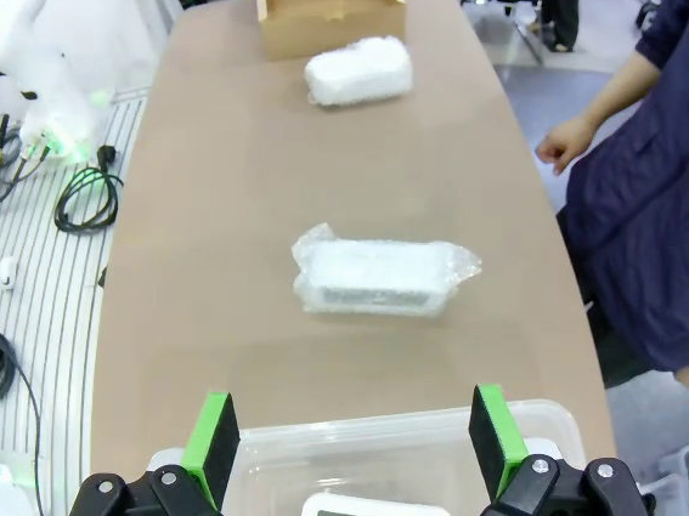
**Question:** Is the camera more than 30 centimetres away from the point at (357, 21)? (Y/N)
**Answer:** Y

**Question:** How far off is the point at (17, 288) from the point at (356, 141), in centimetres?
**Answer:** around 67.8 centimetres

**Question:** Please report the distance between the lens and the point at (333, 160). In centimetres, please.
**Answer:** around 59.6 centimetres

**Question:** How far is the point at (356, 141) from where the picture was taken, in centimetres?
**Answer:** around 61.2 centimetres

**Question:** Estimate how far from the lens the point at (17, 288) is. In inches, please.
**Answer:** around 26.8 inches

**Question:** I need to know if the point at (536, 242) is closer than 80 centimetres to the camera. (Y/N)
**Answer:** Y

